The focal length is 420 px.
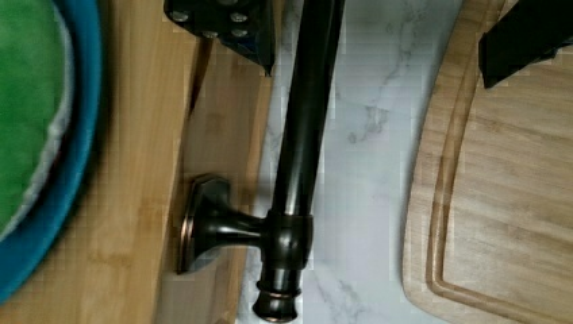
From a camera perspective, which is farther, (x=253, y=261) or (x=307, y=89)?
(x=253, y=261)

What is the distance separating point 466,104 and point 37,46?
23.3cm

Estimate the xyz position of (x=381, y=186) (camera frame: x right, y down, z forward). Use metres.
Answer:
(0.062, 0.021, 0.292)

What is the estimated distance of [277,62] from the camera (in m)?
0.308

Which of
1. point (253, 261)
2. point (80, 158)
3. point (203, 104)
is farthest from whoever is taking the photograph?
point (253, 261)

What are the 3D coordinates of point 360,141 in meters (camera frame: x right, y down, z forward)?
(0.048, -0.012, 0.296)

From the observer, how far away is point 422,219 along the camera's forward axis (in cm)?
26.9

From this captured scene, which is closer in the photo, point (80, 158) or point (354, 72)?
point (80, 158)

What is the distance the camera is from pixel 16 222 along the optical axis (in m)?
0.166

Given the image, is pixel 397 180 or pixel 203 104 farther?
pixel 397 180

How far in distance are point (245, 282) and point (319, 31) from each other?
194 millimetres

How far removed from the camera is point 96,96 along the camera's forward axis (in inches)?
6.68

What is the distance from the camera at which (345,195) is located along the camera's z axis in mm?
298

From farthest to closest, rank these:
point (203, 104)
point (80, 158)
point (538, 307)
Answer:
point (538, 307) > point (203, 104) > point (80, 158)

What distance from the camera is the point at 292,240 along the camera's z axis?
0.211 meters

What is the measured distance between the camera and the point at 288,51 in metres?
0.306

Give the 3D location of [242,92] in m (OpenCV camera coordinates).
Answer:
(-0.031, -0.041, 0.260)

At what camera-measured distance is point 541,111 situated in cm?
25.5

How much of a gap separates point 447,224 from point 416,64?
11.0 cm

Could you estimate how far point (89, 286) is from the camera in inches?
7.62

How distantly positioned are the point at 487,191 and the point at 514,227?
0.027 meters

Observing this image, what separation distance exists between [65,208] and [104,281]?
0.042 meters

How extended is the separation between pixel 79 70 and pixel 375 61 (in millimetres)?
192
